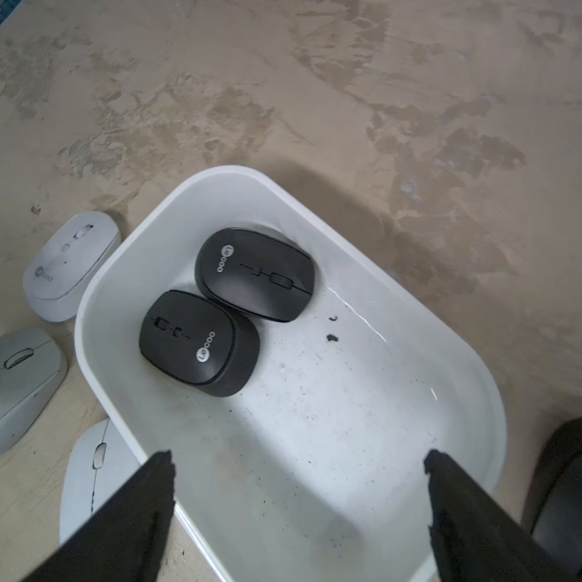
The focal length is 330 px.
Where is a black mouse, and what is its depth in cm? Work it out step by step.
Pixel: (254, 273)
Edges: (200, 251), (311, 297)
Size in the image = √((311 − 200)² + (297 − 251)²) = 120 px
Physical size ≈ 9.2 cm
Depth = focal length × physical size / size in the image = 330 × 9.2 / 120 = 25.3 cm
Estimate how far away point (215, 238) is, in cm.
25.8
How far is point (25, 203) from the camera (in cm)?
34.4
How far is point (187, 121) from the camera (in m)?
0.336
